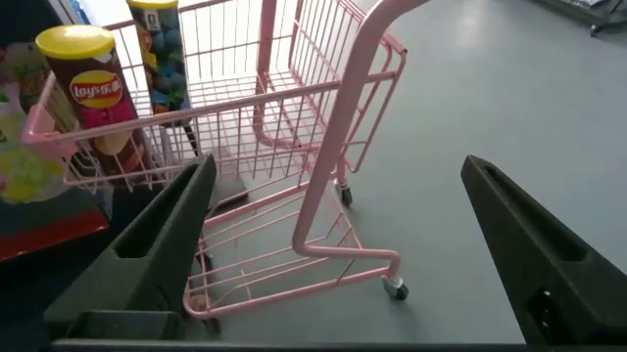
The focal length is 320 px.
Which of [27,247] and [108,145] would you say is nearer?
[108,145]

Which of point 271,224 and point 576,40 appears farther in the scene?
point 576,40

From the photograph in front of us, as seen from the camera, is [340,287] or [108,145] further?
[340,287]

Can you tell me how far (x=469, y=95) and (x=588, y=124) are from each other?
0.557 m

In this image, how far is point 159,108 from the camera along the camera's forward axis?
1.778 ft

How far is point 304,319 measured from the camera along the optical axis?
96.9 centimetres

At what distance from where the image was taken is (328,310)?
3.240 feet

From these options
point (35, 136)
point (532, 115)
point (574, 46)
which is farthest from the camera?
point (574, 46)

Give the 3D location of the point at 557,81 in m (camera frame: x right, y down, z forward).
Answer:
(1.375, -0.530, 1.798)

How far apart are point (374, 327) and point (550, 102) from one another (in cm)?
152.6

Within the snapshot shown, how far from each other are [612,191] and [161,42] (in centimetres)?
166.1

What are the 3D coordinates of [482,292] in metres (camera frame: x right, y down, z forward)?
(0.539, 0.370, 1.019)

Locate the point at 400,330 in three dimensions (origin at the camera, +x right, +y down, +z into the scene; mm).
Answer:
(259, 453, 948)

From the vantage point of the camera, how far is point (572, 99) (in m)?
1.691

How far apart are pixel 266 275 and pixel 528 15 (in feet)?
8.815

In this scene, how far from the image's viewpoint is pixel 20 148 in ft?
1.712

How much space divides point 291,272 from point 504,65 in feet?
5.804

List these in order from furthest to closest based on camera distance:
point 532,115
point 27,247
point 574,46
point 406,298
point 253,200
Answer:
point 574,46 > point 532,115 > point 253,200 > point 406,298 > point 27,247

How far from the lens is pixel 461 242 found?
113.9cm

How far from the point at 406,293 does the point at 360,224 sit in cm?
29.6

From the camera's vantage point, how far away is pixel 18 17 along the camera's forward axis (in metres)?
0.583

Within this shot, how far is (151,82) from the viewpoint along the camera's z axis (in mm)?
507

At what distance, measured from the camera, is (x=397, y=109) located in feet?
5.236
